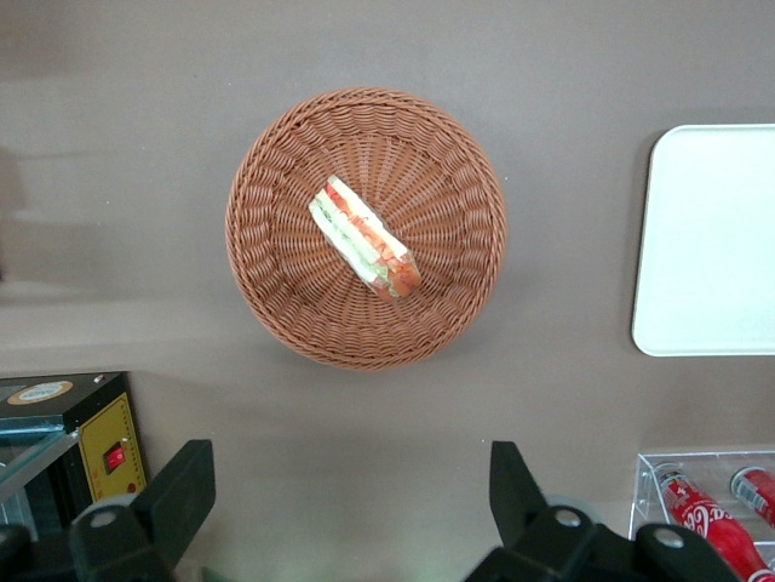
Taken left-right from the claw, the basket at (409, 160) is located 3.5 cm right.
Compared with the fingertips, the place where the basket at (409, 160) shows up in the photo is higher.
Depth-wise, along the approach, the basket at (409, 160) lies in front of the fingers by 38.3 cm.
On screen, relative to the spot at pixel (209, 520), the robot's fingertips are higher.
